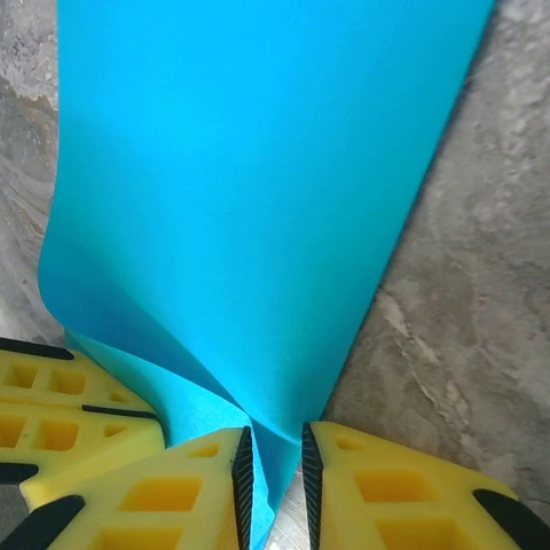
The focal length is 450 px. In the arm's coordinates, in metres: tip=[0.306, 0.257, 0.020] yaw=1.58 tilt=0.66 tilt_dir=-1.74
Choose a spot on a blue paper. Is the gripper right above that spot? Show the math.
Blue paper: pixel (249, 142)
Going straight down, the gripper lands at: (294, 428)
Gap right in the picture ≈ -0.008 m
Gap up in the picture ≈ 0.060 m
Picture right, in the arm's axes = (cos(yaw), sin(yaw)) = (cos(1.58), sin(1.58)) = (-0.009, 1.000)
Picture up, in the arm's axes = (-sin(yaw), cos(yaw)) = (-1.000, -0.009)
Move = gap right × picture right + gap up × picture up = -0.008 × (-0.009, 1.000) + 0.060 × (-1.000, -0.009) = (-0.060, -0.009) m
Goal = tip + move = (0.306, 0.257) + (-0.060, -0.009) = (0.246, 0.248) m
Distance to move = √((-0.060)² + (-0.009)²) = 0.061 m
Lined up (within 0.02 m)? 0.061 ≥ 0.02, so no
